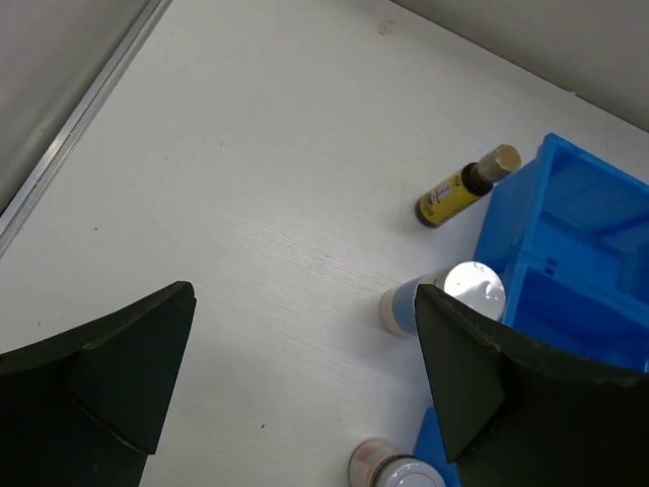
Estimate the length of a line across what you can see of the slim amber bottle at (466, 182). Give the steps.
Physical size ≈ 3.5 cm
Endpoints: (458, 171), (477, 199)
Size in pixels = √((477 − 458)² + (199 − 171)²) = 34 px
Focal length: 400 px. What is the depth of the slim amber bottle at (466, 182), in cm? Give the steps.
Depth = focal length × physical size ÷ size in pixels = 400 × 3.5 ÷ 34 = 41.2 cm
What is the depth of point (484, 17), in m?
0.58
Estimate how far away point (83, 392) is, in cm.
8.2
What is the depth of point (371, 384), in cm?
43.6
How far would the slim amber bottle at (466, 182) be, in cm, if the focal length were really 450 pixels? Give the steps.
Depth = focal length × physical size ÷ size in pixels = 450 × 3.5 ÷ 34 = 46.3 cm
